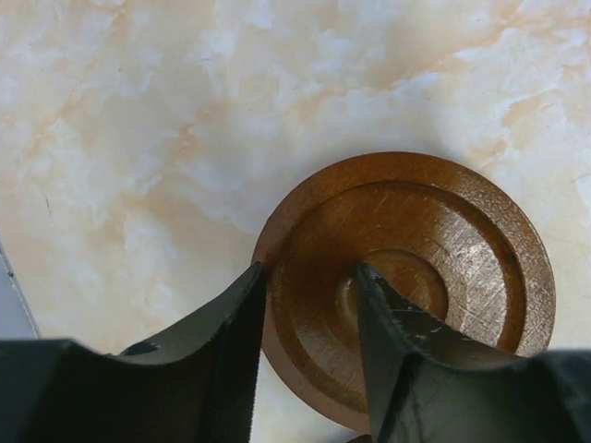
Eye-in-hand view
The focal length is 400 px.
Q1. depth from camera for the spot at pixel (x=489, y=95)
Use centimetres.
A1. 13.2cm.

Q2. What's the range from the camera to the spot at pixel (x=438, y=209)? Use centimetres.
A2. 13.8cm.

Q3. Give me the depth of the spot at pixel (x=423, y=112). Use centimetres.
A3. 13.8cm.

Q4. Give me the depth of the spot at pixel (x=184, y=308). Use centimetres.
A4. 17.7cm.

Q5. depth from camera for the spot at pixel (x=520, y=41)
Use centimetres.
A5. 12.7cm.

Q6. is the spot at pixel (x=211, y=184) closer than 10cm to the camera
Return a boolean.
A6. False

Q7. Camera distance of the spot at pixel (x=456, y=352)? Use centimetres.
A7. 6.9cm.

